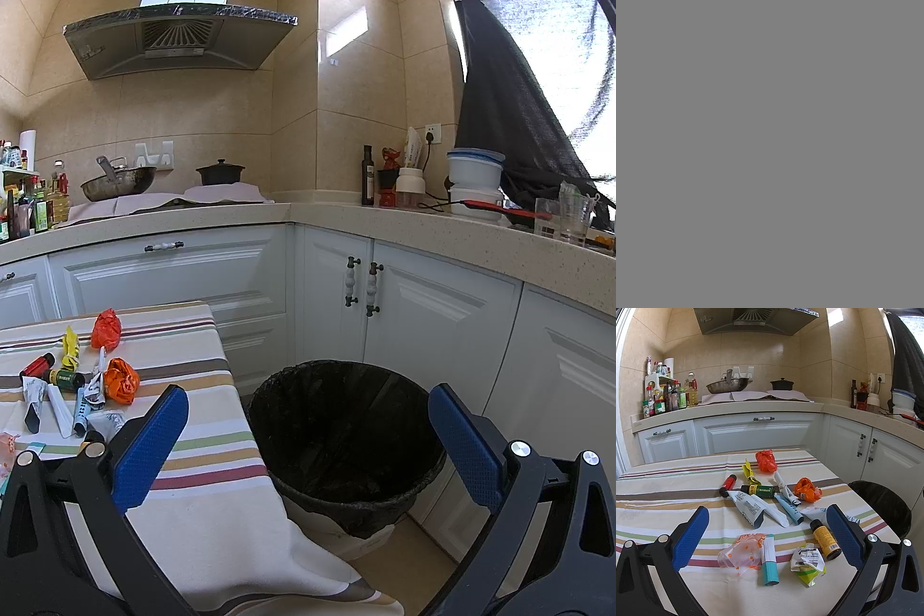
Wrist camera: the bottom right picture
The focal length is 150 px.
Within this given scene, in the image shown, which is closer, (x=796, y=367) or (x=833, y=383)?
(x=833, y=383)

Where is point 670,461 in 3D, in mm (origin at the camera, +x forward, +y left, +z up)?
(458, 379, 5)

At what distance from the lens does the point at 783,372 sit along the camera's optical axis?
1.206 meters

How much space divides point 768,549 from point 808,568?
0.214 ft

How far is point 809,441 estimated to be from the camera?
0.945 m

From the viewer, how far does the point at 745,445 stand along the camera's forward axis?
2.742 ft

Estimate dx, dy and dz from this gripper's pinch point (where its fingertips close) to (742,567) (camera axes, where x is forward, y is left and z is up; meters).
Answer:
(0.021, 0.033, -0.098)

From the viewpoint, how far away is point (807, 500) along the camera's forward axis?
10.59 inches

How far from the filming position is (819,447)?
0.986m

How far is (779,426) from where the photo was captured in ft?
2.770

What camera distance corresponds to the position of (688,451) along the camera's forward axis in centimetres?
73.8

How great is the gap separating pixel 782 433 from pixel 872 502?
2.054 feet

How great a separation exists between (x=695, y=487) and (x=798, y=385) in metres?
1.359

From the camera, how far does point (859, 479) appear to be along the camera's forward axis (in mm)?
665

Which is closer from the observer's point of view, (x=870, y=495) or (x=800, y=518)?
(x=800, y=518)

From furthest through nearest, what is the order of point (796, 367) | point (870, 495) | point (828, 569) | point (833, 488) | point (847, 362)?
1. point (796, 367)
2. point (847, 362)
3. point (870, 495)
4. point (833, 488)
5. point (828, 569)

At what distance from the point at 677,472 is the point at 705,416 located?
0.413m

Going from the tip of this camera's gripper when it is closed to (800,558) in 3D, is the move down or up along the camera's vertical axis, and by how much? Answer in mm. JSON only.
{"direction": "down", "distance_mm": 80}

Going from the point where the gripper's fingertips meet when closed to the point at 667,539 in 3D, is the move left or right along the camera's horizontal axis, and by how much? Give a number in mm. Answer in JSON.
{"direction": "left", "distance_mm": 56}

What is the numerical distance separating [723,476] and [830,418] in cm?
75.6

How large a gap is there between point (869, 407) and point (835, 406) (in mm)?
390

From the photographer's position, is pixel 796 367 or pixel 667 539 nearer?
pixel 667 539

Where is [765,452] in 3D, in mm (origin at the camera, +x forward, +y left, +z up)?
(405, 12, 28)

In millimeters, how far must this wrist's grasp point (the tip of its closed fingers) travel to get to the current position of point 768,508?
129

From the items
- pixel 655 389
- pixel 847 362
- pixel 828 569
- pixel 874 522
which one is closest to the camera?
pixel 828 569

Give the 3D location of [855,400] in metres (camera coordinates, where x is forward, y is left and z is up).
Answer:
(0.914, -0.661, 0.479)

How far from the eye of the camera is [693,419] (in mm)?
680
